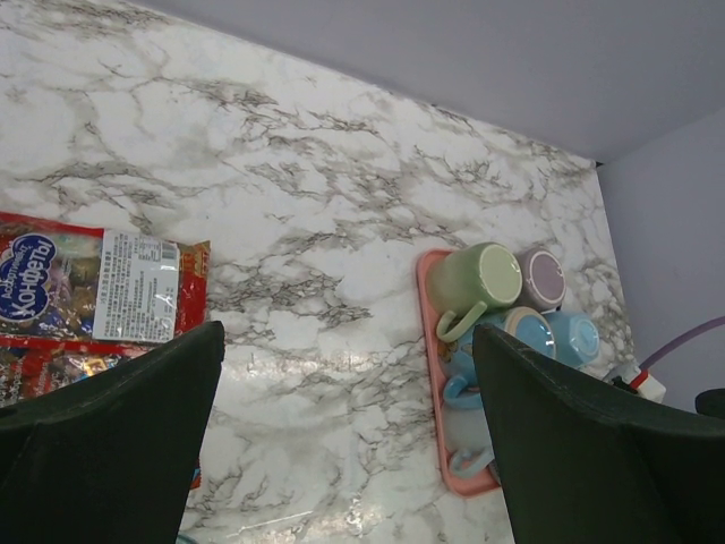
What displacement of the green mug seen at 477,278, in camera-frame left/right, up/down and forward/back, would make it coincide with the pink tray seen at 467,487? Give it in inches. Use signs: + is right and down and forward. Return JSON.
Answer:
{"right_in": -0.2, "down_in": 9.9, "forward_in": 0.9}
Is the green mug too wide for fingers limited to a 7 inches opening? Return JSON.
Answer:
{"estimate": false}
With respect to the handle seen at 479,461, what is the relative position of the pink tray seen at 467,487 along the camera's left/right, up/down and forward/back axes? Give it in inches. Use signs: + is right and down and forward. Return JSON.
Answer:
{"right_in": -0.1, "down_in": 2.0, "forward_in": 1.8}
